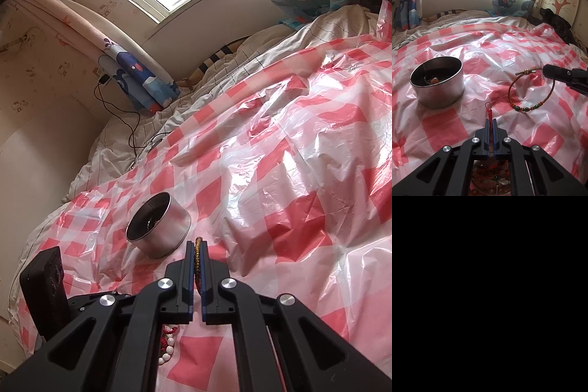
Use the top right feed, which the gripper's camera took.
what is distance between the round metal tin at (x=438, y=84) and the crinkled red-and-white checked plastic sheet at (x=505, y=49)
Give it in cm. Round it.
approximately 24 cm
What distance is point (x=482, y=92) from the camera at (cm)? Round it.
approximately 16 cm
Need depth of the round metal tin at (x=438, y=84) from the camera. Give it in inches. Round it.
approximately 4 in
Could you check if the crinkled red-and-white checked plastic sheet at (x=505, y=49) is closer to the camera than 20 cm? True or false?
false
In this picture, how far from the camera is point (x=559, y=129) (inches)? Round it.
approximately 5 in
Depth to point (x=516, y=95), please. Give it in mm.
approximately 171 mm
